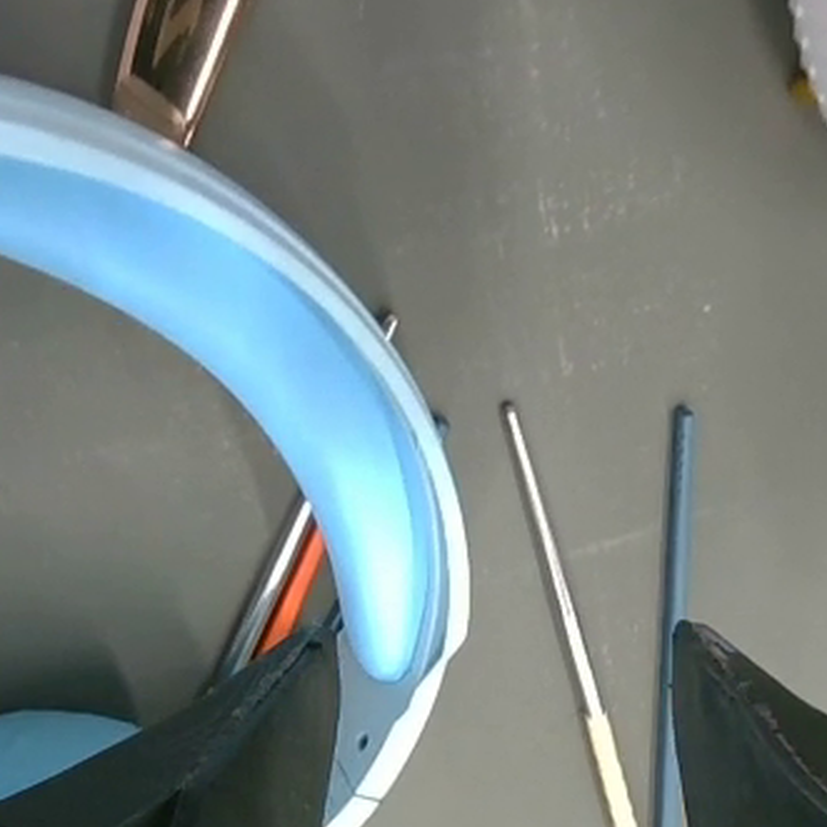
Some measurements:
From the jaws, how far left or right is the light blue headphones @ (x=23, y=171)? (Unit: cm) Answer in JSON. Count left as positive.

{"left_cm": 6.7}

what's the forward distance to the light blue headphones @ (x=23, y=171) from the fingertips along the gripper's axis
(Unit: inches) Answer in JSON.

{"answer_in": 1.6}

